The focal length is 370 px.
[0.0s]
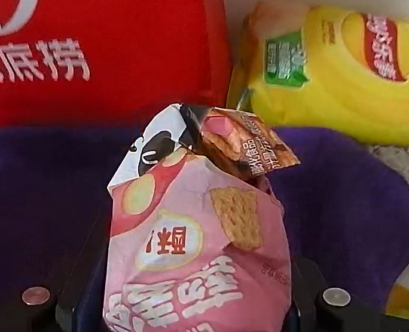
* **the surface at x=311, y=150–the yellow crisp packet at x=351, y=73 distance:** 62 mm
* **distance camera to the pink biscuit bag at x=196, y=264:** 75 mm
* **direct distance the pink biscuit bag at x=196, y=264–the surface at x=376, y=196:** 146 mm
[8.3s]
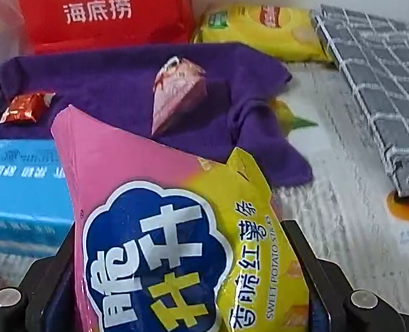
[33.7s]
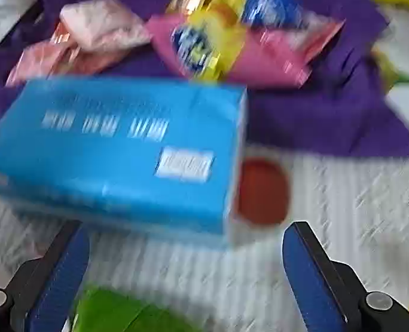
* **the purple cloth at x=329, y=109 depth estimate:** 232 mm
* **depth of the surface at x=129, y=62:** 322 mm
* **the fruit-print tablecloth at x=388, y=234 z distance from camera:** 215 mm
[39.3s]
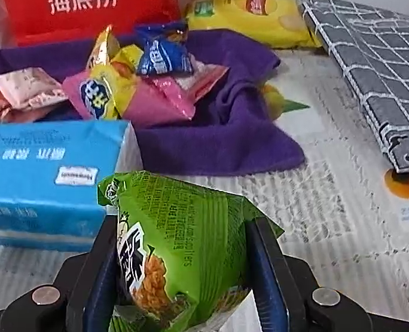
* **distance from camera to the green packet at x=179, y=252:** 85 mm
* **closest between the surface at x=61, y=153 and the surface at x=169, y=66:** the surface at x=61, y=153
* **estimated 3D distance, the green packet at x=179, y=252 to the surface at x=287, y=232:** 182 mm
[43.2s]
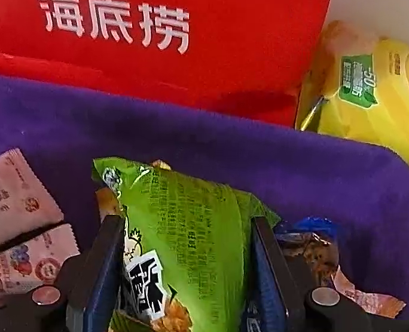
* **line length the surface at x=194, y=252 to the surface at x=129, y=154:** 156 mm
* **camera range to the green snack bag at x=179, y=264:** 87 mm
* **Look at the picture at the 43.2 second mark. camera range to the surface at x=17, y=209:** 190 mm
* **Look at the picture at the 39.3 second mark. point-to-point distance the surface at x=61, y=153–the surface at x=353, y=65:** 284 mm
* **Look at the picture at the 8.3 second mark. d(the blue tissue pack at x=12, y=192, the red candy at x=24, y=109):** 184 mm
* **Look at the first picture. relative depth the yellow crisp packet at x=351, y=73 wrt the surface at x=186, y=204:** 136 mm
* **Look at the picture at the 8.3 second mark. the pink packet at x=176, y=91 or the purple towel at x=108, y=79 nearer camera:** the pink packet
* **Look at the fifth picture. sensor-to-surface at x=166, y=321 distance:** 83 mm
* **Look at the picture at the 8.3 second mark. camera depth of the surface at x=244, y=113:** 328 mm
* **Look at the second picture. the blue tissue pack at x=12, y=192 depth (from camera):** 243 mm
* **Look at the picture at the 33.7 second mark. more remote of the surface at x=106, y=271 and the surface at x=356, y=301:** the surface at x=106, y=271
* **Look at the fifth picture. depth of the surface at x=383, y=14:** 268 mm
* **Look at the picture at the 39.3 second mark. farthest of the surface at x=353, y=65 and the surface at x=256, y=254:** the surface at x=353, y=65
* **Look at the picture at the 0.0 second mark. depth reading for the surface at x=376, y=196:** 186 mm
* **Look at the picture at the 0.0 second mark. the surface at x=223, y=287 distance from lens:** 72 mm
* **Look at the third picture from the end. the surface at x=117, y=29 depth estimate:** 326 mm
